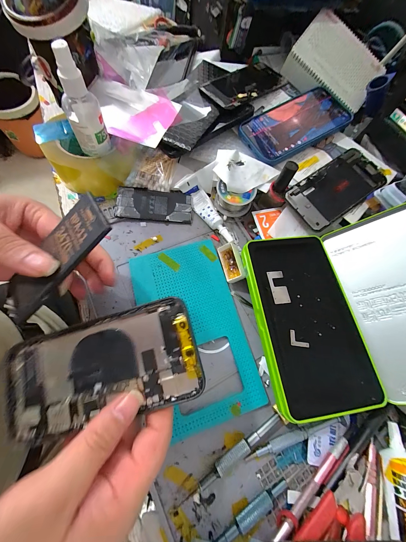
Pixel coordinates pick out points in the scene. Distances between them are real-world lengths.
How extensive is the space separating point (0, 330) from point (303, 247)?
1.385 feet

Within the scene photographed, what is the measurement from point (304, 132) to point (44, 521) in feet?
1.447

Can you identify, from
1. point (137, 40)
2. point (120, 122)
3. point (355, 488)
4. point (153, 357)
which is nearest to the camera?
point (153, 357)

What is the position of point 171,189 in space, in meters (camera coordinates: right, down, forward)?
(-0.046, -0.118, 0.302)

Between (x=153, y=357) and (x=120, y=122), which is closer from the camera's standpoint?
(x=153, y=357)

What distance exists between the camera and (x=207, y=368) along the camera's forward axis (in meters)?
0.224

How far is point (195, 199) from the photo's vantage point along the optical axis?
0.993ft

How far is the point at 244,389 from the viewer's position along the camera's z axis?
0.218 meters

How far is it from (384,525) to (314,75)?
563mm

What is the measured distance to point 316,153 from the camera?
1.001 feet

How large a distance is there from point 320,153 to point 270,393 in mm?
333

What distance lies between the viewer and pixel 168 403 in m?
0.148

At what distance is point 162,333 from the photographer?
0.165 meters

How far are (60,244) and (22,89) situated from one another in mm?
1405

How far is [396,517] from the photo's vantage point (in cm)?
17.9

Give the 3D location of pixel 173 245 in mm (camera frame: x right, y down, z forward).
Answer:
(-39, -34, 276)

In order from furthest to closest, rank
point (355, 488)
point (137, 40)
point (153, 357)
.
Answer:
point (137, 40) → point (355, 488) → point (153, 357)

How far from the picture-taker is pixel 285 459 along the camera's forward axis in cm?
20.3

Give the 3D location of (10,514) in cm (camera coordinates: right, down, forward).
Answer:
(-9.5, 12.1, 10.3)

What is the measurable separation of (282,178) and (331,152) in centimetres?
12.0

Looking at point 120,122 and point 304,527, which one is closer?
point 304,527

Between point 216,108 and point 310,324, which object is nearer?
point 310,324

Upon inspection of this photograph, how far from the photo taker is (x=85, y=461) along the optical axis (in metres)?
0.118
